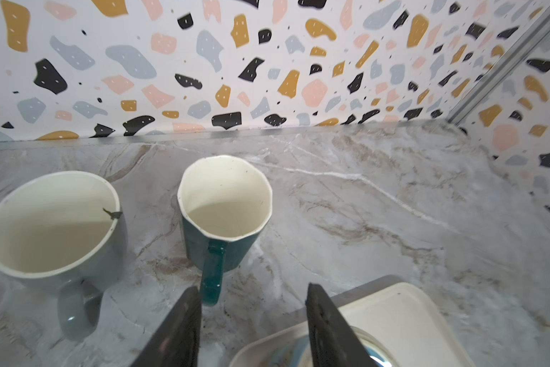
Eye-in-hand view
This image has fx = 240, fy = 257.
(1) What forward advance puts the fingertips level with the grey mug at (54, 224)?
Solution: ~10.9 cm.
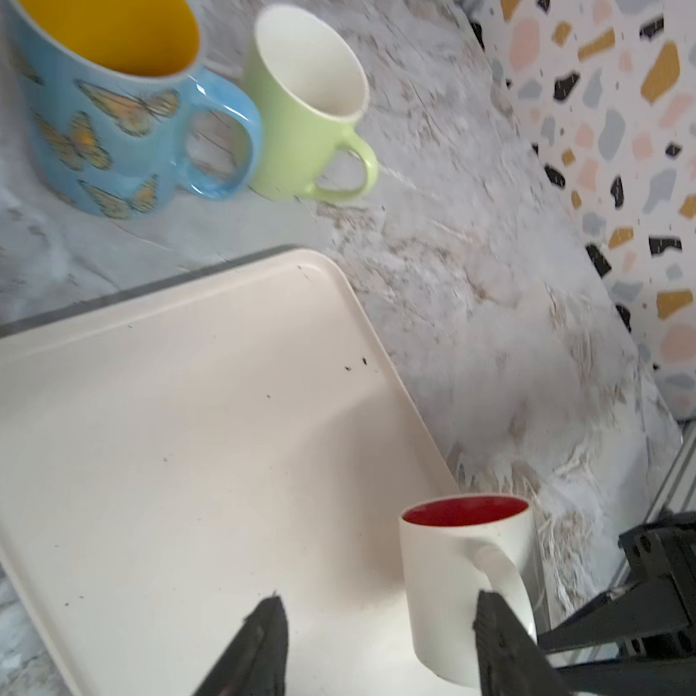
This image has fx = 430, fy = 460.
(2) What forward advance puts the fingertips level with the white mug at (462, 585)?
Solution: ~9.2 cm.
